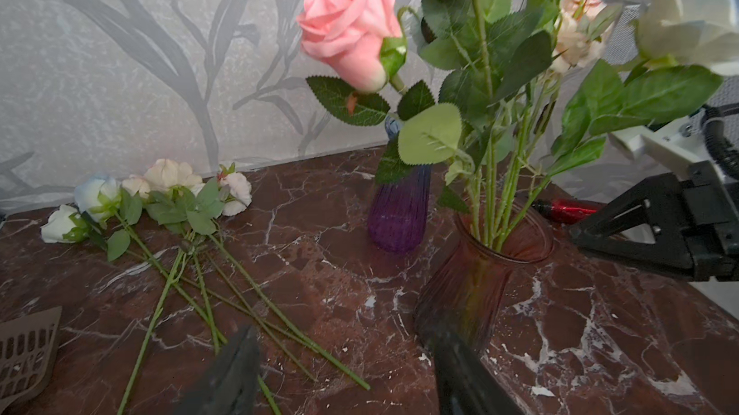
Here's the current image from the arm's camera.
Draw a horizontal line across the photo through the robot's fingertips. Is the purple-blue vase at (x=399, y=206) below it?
no
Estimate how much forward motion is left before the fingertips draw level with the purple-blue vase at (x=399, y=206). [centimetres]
35.1
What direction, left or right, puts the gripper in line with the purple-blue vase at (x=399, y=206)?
right
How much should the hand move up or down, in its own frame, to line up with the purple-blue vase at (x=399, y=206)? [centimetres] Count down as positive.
18.7
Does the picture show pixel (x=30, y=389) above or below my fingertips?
below
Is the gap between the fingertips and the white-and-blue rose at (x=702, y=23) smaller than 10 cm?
no
